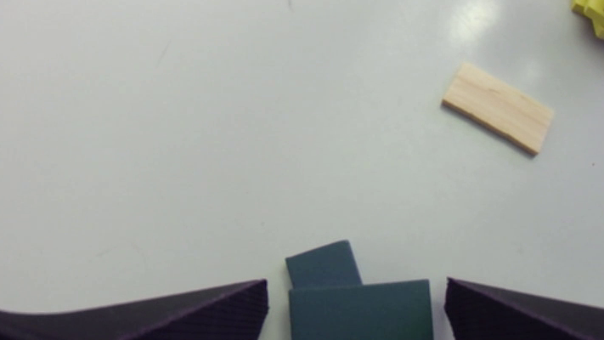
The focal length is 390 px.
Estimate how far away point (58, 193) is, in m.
0.138
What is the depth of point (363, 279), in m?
0.123
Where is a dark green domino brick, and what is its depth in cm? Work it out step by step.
Location: (353, 320)
Endpoints: (291, 324), (430, 315)
Size in pixels = √((430 - 291)² + (324 - 315)²) = 139 px
Real size ≈ 4.3 cm
Depth = focal length × real size / size in pixels = 390 × 4.3 / 139 = 12.1 cm
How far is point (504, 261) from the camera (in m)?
0.121
